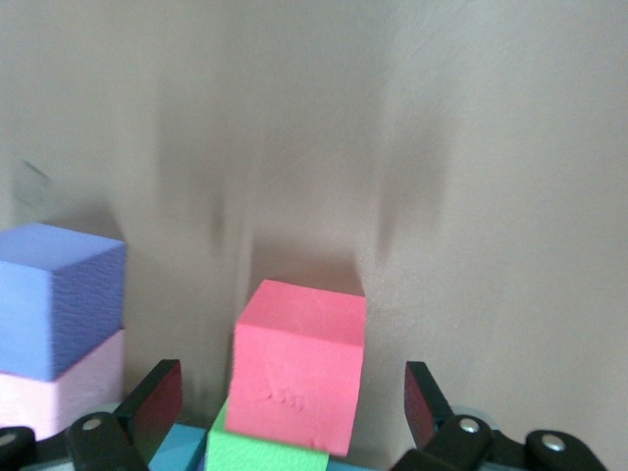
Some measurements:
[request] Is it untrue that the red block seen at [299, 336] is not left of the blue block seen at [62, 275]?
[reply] no
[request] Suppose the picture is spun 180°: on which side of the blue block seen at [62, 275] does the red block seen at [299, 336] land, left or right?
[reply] left
